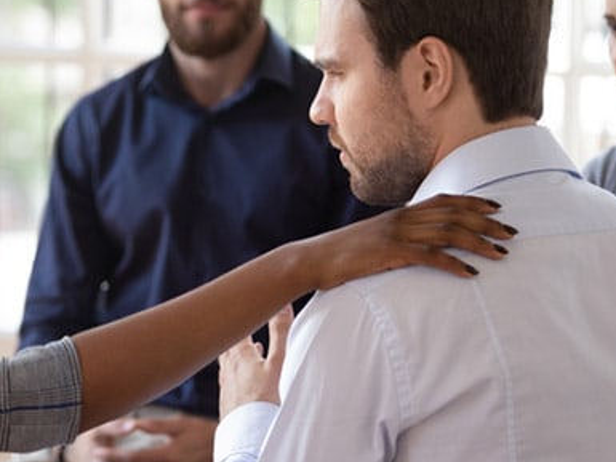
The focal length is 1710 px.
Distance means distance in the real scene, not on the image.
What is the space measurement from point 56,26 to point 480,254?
264cm

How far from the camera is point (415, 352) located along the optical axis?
4.63 ft

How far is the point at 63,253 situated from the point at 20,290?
4.13 ft

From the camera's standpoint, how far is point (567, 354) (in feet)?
4.66

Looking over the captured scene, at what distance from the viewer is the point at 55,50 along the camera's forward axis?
3915 mm

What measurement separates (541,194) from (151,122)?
1.48m

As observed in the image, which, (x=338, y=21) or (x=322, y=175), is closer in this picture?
(x=338, y=21)

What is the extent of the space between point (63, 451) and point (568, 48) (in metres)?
1.62

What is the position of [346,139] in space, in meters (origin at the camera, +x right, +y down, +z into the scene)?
(0.04, -0.08, 1.59)

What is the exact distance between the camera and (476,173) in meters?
1.53

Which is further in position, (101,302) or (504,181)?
(101,302)

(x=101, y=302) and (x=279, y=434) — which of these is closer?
(x=279, y=434)

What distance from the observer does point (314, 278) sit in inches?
60.0

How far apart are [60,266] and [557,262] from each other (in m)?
1.50

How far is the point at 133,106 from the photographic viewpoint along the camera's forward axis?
9.60 ft

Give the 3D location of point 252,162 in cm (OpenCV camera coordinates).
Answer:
(-9, -11, 281)

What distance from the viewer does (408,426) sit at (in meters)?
1.43

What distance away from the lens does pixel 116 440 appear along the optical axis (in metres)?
2.54

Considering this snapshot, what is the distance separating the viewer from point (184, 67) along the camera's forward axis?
292 centimetres

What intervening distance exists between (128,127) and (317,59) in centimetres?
133

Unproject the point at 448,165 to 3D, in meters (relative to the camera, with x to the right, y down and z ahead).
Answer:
(0.13, -0.06, 1.55)
